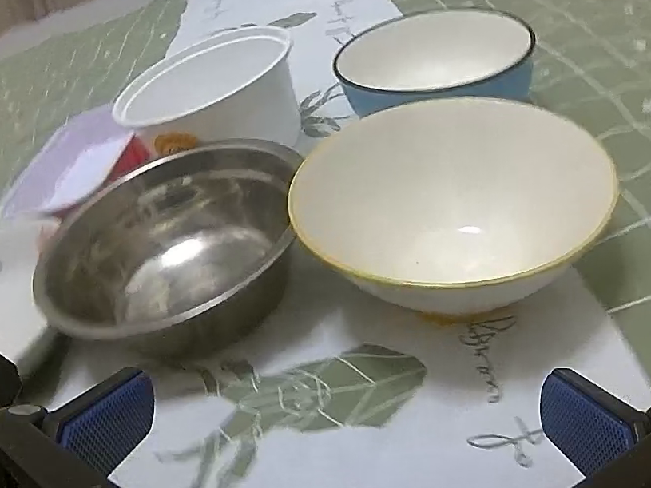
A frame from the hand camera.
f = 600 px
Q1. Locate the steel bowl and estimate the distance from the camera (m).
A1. (170, 244), 0.377 meters

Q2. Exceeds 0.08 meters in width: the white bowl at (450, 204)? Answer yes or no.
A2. yes

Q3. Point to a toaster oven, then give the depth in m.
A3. I don't see the toaster oven anywhere in the frame.

